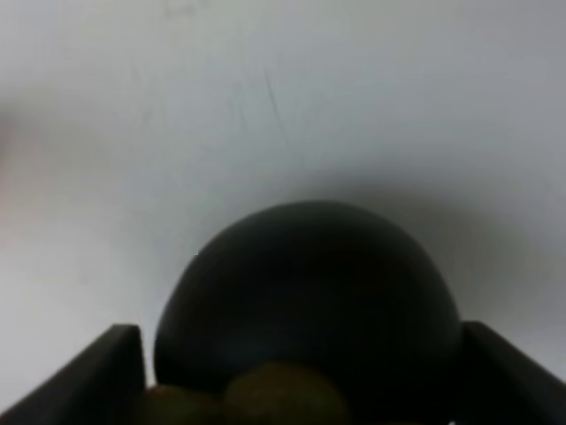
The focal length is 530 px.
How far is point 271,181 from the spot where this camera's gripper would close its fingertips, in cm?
4.5

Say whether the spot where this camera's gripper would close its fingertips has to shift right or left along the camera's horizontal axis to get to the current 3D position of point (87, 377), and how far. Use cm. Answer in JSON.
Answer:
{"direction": "left", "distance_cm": 4.1}

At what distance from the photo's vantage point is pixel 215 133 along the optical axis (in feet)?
0.455

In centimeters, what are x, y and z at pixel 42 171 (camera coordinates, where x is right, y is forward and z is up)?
(-6.5, 14.6, 1.2)

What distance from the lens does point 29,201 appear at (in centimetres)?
14.9

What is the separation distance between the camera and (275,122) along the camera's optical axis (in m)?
0.136

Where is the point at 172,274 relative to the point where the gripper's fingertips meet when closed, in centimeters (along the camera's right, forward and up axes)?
(-3.5, 2.9, 1.4)

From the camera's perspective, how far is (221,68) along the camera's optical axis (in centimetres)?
13.5

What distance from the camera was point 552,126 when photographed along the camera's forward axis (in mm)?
130

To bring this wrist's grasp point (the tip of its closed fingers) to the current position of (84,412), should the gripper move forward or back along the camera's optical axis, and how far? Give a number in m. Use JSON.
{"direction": "back", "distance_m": 0.022}

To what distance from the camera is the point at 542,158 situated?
132 mm

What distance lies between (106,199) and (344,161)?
65 millimetres

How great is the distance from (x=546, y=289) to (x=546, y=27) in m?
0.065

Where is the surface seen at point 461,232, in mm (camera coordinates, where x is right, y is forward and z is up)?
(46, 138, -4)

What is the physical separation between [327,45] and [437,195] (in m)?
0.046

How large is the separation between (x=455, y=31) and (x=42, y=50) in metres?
0.103

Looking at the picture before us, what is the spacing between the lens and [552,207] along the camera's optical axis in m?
0.134

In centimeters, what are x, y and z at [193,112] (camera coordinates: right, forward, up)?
(-2.3, 13.8, 2.7)

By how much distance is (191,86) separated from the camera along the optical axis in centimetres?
13.7

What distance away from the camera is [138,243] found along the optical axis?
148 millimetres

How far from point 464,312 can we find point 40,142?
0.122 meters

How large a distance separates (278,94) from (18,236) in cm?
8.4
